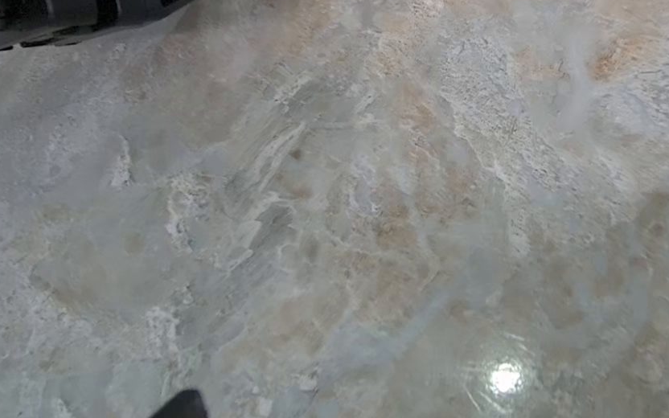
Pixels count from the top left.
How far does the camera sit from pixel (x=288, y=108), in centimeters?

25.6 centimeters

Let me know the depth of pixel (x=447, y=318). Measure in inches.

7.8 inches

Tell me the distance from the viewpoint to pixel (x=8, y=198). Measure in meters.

0.289 meters

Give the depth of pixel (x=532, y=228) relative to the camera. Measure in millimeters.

198 millimeters

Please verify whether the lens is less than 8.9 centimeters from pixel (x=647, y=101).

no

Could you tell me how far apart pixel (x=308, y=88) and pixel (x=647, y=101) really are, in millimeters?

151 millimeters

